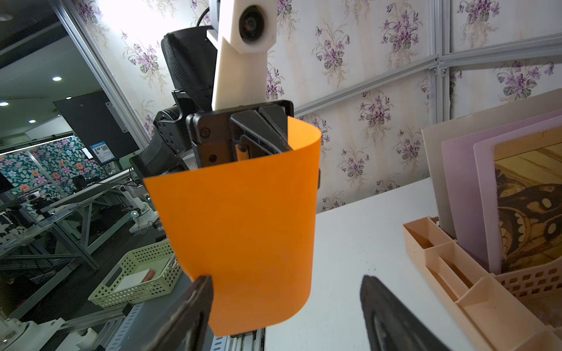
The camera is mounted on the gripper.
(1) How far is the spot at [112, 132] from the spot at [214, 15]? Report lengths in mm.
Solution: 864
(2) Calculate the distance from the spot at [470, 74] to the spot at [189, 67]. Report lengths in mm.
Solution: 797
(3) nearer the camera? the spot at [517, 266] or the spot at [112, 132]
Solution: spot at [517, 266]
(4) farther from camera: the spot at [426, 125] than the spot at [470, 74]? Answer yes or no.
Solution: yes
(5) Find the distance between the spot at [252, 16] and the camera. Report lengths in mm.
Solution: 133
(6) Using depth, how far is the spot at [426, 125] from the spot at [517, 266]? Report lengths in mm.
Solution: 523
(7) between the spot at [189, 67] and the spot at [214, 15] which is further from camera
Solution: spot at [189, 67]
